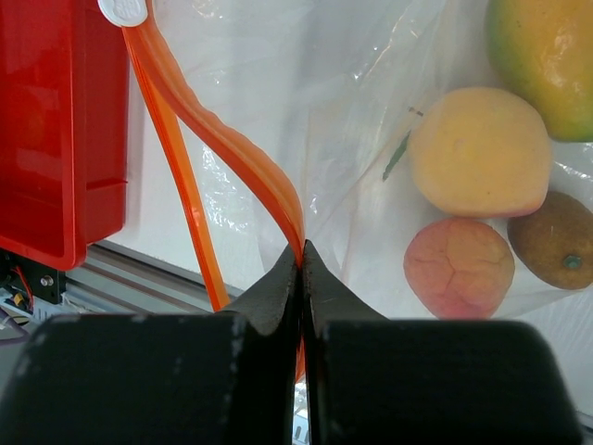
dist the yellow-peach fruit at (x=477, y=153) to the spot at (x=28, y=178)	42.6cm.
dist the brown fruit at (x=556, y=239) to the orange-green fruit at (x=547, y=51)	11.6cm.
dist the spot at (x=526, y=318) to the spot at (x=577, y=380)	6.4cm.
dist the spot at (x=556, y=43) to the spot at (x=435, y=56)	7.3cm.
